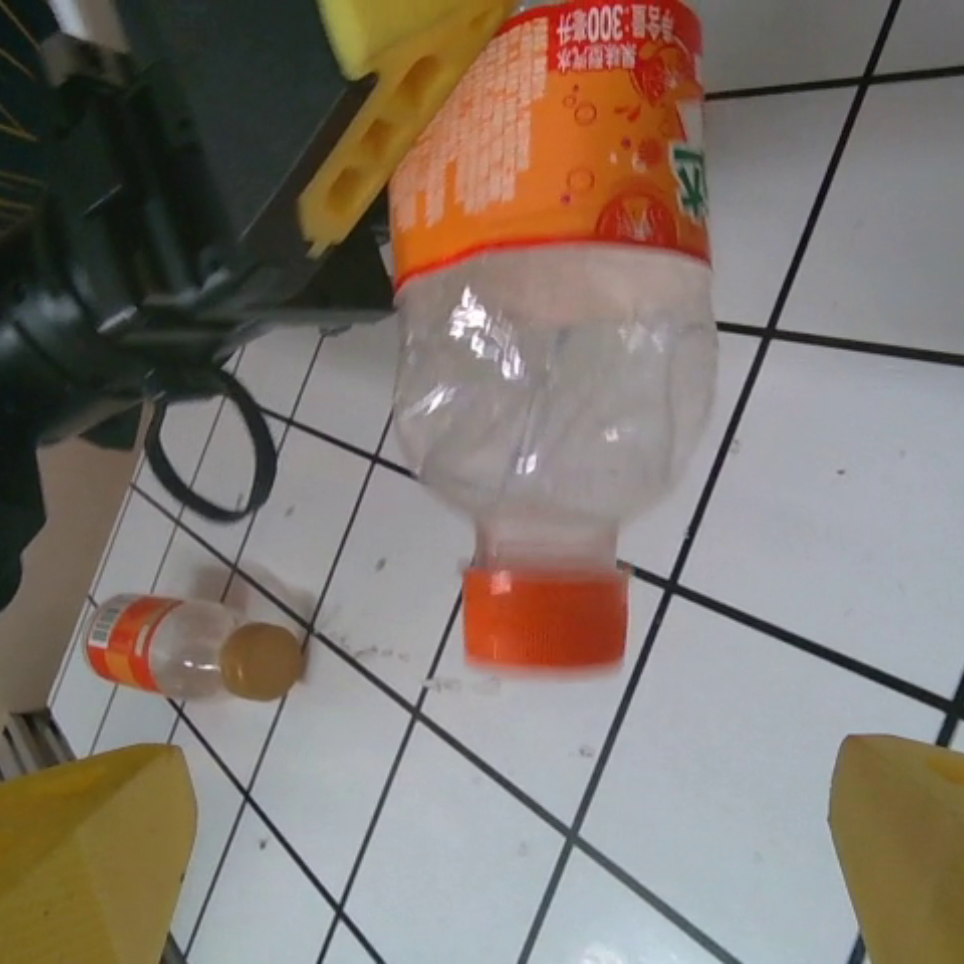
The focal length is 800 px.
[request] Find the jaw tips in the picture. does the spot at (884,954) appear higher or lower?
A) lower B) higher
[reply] A)
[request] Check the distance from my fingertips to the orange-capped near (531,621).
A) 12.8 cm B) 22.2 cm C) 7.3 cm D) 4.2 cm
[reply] D)
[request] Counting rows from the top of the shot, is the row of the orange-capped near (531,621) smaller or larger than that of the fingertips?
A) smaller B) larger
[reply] A)
